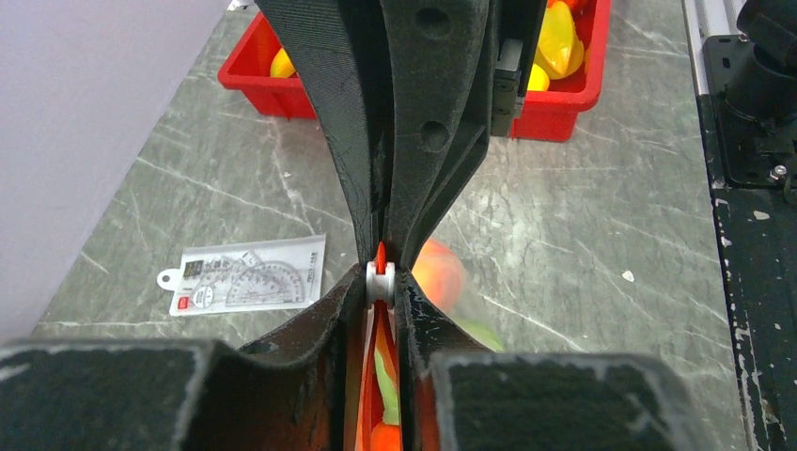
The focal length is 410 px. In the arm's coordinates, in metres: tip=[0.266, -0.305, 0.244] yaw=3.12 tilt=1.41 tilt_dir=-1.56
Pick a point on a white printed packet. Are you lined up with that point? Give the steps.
White printed packet: pixel (247, 276)
Spot straight below the gripper: (456, 381)
Gap right in the image ≈ -0.216 m
Gap up in the image ≈ 0.112 m
Image right, in the arm's axes = (cos(yaw), sin(yaw)) = (cos(3.12), sin(3.12)) = (-1.000, 0.022)
Image up, in the arm's axes = (-sin(yaw), cos(yaw)) = (-0.022, -1.000)
Move = gap right * image right + gap up * image up = -0.216 * (-1.000, 0.022) + 0.112 * (-0.022, -1.000) = (0.214, -0.117) m
New position = tip + move = (0.266, -0.305) + (0.214, -0.117) = (0.480, -0.422) m
Distance to move = sqrt(0.214^2 + (-0.117)^2) = 0.244 m
Lined up (within 0.02 m)? 0.244 >= 0.02, so no
